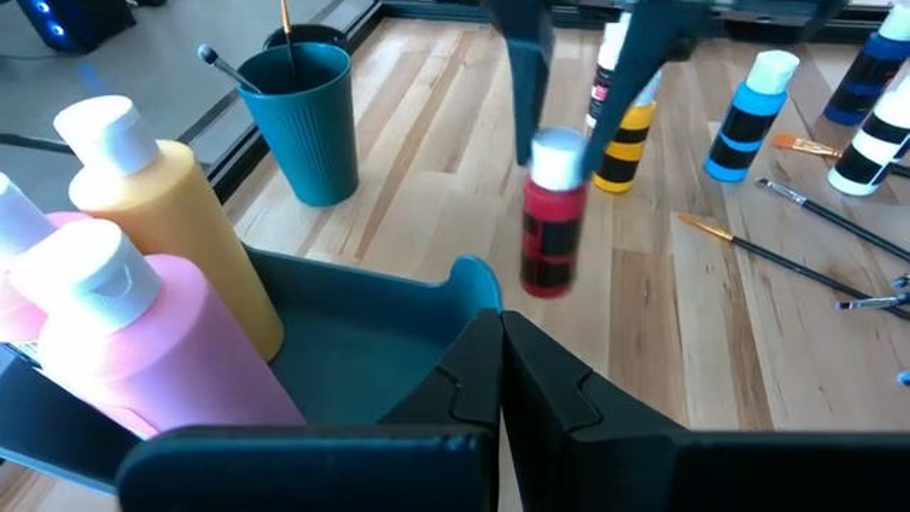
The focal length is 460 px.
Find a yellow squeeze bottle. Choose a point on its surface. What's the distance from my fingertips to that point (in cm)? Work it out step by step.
Where the fingertips would meet: pixel (500, 340), depth ≈ 11.0 cm
Yellow squeeze bottle: pixel (140, 187), depth ≈ 18.1 cm
Forward = object depth - fingertip depth = 18.1 - 11.0 = 7.1 cm
Right of the fingertips ≈ -13.6 cm
Down from the fingertips ≈ -4.8 cm
Total distance = √(forward² + right² + down²) = √(7.1² + (-13.6)² + (-4.8)²) = 16.1 cm
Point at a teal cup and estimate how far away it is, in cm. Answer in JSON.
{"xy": [302, 111], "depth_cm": 30.8}
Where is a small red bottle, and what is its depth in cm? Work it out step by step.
Location: (555, 184)
Opposite edges: (524, 211), (584, 213)
Apparent size = √((584 - 524)² + (213 - 211)²) = 60 px
Physical size ≈ 3.0 cm
Depth = focal length × physical size / apparent size = 460 × 3.0 / 60 = 23.0 cm
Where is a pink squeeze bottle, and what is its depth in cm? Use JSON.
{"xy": [147, 349], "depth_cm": 13.5}
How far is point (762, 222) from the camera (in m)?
0.35
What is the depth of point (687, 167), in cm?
40.2
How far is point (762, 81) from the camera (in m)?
0.33
